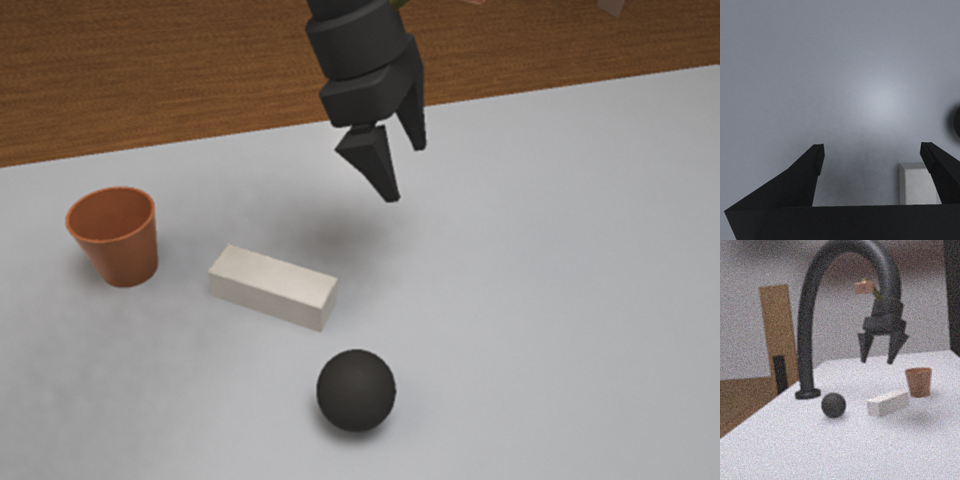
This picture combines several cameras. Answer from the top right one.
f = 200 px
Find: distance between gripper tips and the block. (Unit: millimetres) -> Approx. 141mm
